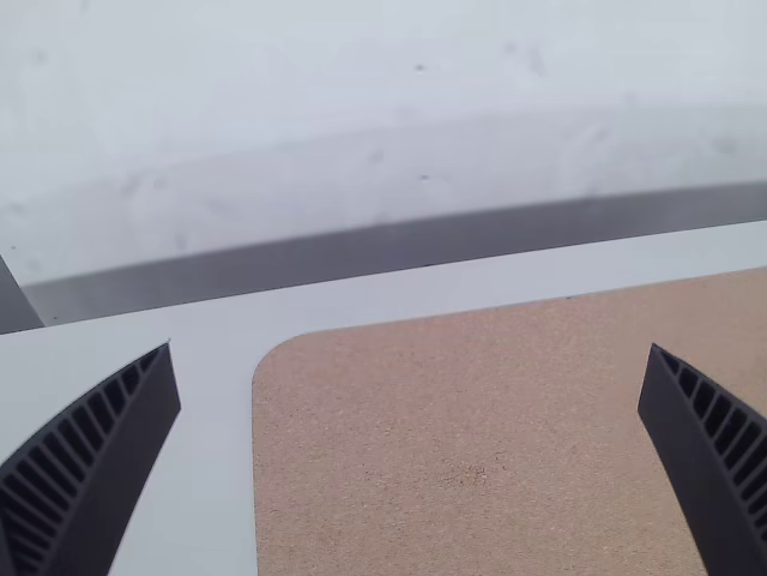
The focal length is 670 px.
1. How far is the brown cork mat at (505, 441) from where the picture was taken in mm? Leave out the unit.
386
